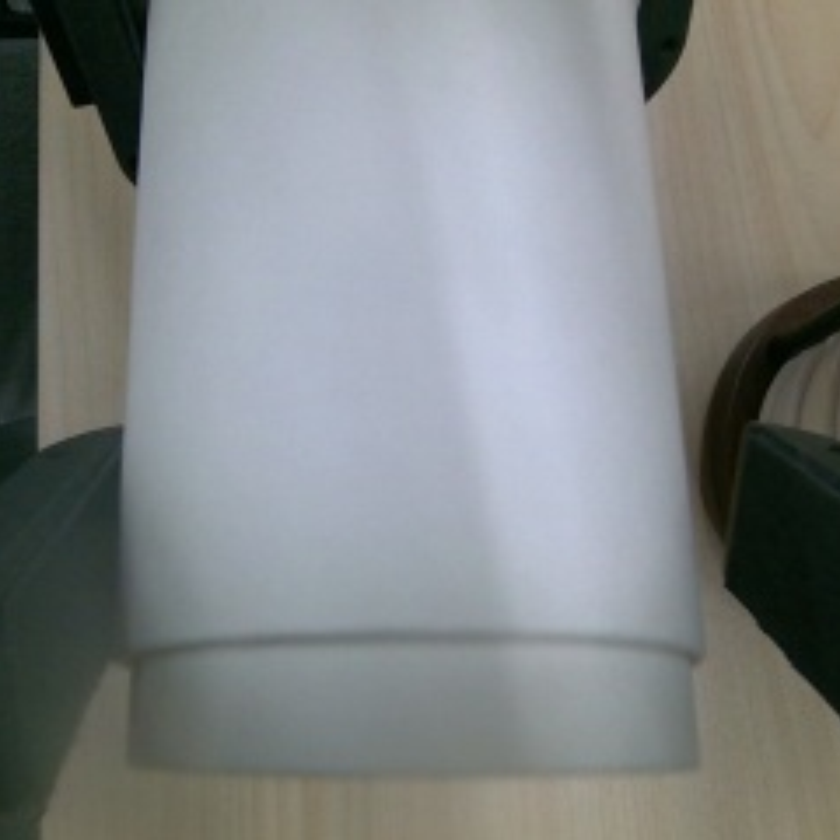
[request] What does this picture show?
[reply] A close-up of a smooth white cylindrical object over a light wood-grain surface, with dark gripper parts at the edges and part of a brown-rimmed round object on the right.
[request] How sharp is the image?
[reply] It is rather soft and slightly blurry.
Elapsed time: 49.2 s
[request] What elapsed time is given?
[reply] 49.2 s
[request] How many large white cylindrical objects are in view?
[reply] Just one
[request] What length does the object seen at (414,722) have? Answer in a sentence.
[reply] My estimate is 64 millimetres.
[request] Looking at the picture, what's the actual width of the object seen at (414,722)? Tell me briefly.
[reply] 14 millimetres, roughly.
